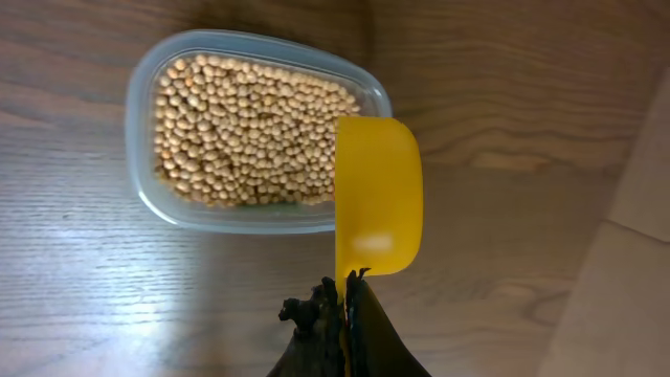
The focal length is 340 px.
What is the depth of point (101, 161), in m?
0.244
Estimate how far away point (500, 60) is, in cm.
33.8
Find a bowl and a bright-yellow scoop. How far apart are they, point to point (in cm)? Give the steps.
Bowl: pixel (283, 218), depth ~ 23.7 cm
Bright-yellow scoop: pixel (378, 160), depth ~ 10.6 cm
Gap in the image plane ~ 5.7 cm
Depth gap = 23.7 - 10.6 = 13.1 cm
Distance = sqrt(gap in the image plane**2 + depth gap**2) = sqrt(5.7**2 + 13.1**2) = 14.3 cm
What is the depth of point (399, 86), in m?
0.307
